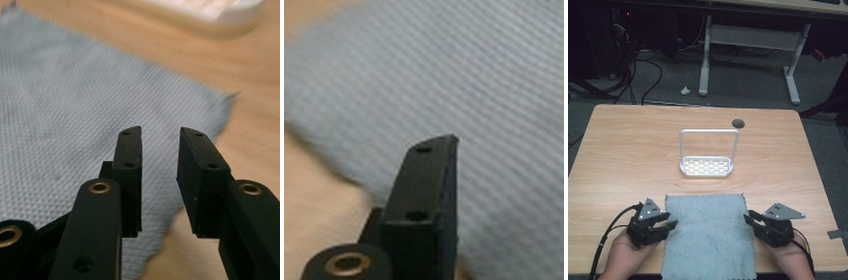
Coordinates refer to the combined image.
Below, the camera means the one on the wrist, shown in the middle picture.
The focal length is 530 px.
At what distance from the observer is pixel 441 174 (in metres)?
0.085

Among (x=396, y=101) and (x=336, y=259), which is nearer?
(x=336, y=259)

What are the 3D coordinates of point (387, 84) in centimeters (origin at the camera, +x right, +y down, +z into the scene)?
(-0.9, -1.5, 14.3)

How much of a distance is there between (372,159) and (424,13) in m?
0.050

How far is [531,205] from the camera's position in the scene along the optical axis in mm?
127

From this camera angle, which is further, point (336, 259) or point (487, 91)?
point (487, 91)

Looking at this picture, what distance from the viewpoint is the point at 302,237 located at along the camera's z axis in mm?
122

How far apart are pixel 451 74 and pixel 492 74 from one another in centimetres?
1.2

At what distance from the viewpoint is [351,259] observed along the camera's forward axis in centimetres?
7.0

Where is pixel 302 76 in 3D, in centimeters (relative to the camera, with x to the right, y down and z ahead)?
(-3.1, -1.6, 14.3)

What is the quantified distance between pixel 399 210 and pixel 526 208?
58mm

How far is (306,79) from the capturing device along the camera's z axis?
0.143m

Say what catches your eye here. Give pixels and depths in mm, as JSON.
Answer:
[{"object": "ragged hem", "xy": [363, 181], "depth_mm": 129}]

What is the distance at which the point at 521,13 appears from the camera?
0.159 metres

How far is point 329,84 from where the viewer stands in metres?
0.142

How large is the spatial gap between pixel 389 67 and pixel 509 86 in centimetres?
3.3

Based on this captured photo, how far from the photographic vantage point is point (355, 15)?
156 millimetres
